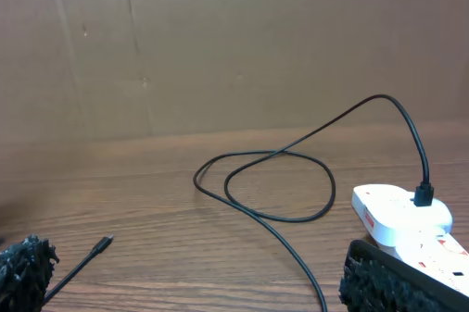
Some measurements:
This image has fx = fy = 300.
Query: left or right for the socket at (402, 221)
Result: Right
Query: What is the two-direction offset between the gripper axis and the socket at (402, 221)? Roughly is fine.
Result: Right 19 centimetres and down 11 centimetres
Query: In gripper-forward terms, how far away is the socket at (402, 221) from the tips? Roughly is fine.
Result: About 15 centimetres
